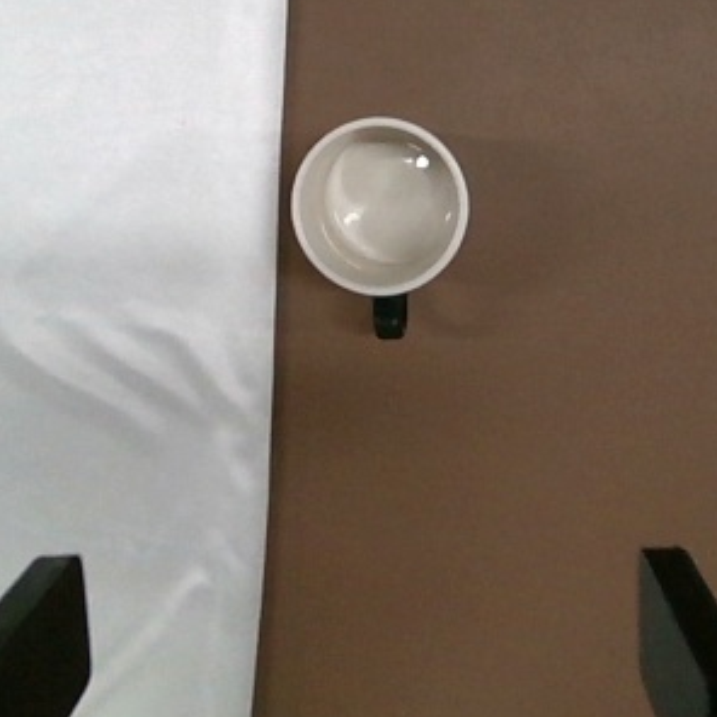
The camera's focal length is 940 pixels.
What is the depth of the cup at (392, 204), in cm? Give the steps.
True size ≈ 10.9 cm
Edges: (322, 275), (447, 150)
Size in the image = √((447 − 322)² + (275 − 150)²) = 177 px
Depth = focal length × true size ÷ size in the image = 940 × 10.9 ÷ 177 = 57.9 cm
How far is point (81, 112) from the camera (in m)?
0.588
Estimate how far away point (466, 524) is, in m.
0.599
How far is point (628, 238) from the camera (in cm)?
57.7
